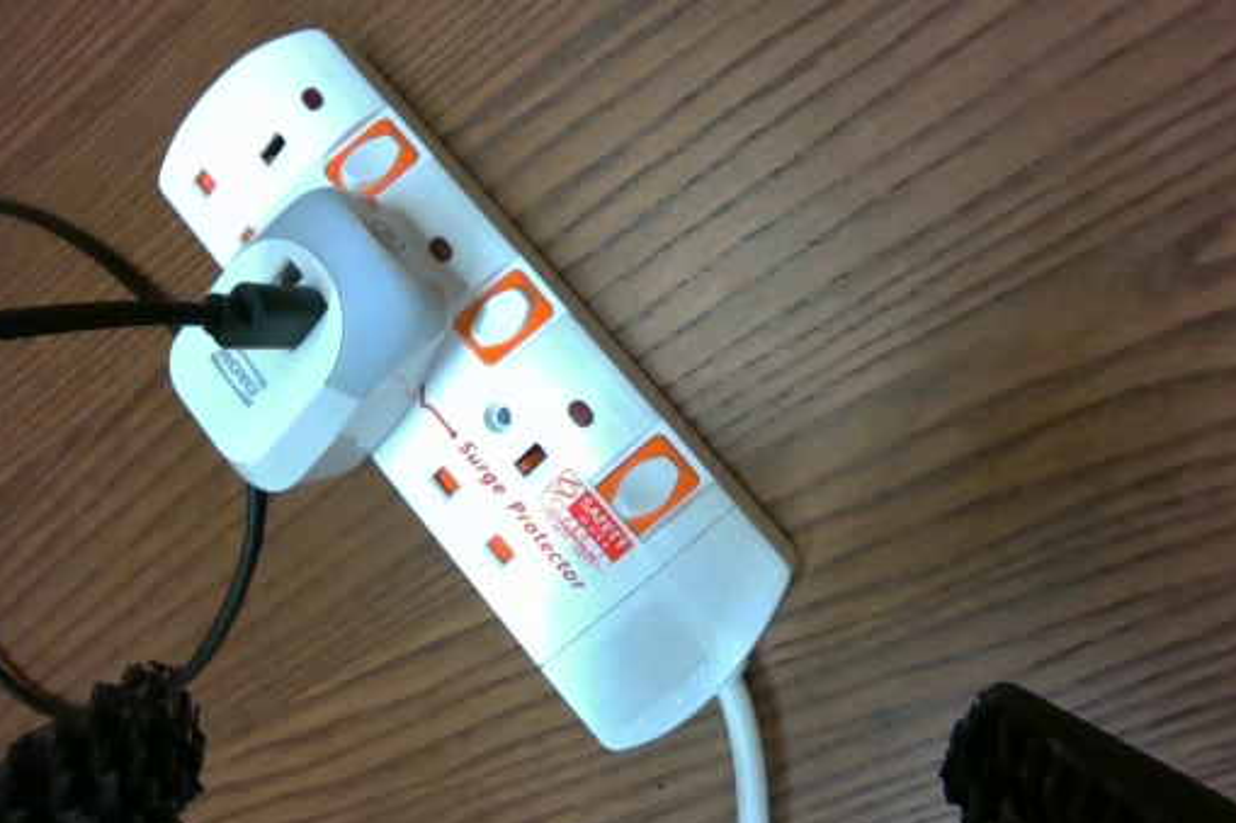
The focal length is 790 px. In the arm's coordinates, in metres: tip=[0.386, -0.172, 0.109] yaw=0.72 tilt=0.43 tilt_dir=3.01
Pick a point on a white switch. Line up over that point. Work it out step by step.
White switch: pixel (651, 481)
Where the gripper would land: (710, 541)
Error right in the picture: about -0.014 m
Error up in the picture: about 0.013 m
Picture right, in the arm's axes = (cos(yaw), sin(yaw)) = (cos(0.72), sin(0.72)) = (0.752, 0.659)
Picture up, in the arm's axes = (-sin(yaw), cos(yaw)) = (-0.659, 0.752)
Move = error right * picture right + error up * picture up = -0.014 * (0.752, 0.659) + 0.013 * (-0.659, 0.752) = (-0.019, 0.001) m
Target = tip + move = (0.386, -0.172) + (-0.019, 0.001) = (0.367, -0.171) m
Length of the move = sqrt((-0.019)^2 + 0.001^2) = 0.019 m
Already lined up (within 0.02 m)? 0.019 < 0.02, so yes
